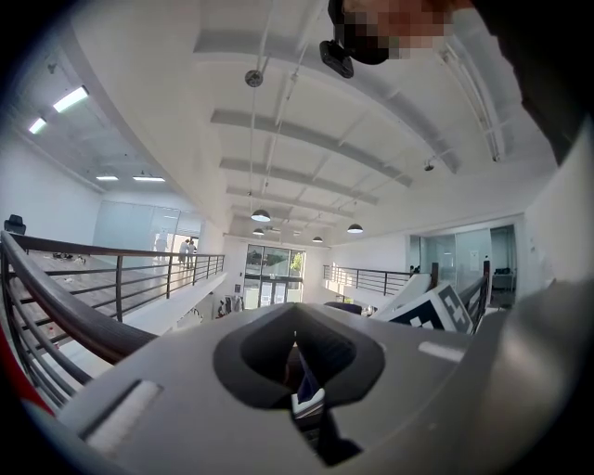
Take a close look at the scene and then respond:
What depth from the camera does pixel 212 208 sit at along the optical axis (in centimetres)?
393.0

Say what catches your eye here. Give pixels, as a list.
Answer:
- handrail (65, 316)
- hollow (297, 357)

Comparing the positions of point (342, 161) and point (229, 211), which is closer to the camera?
point (342, 161)

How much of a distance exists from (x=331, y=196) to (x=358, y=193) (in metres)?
0.956

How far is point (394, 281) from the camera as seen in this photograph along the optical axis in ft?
13.098

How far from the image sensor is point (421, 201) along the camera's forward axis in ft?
10.597

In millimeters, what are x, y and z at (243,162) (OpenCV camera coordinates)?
(-1462, -2119, 3589)

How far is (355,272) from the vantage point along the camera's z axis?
222.09 inches

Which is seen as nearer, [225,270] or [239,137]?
[239,137]

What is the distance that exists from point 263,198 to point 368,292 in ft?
17.366

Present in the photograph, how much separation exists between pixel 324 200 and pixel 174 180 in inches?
184.04

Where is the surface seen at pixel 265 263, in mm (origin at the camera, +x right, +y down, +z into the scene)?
(-1417, 1286, 6639)

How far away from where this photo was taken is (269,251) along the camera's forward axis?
673.9cm

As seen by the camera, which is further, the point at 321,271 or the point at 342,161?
the point at 321,271

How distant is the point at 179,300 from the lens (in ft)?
7.252

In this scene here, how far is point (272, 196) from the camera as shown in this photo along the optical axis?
5.106m

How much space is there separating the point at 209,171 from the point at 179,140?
1.546 m

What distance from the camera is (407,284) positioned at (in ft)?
8.284
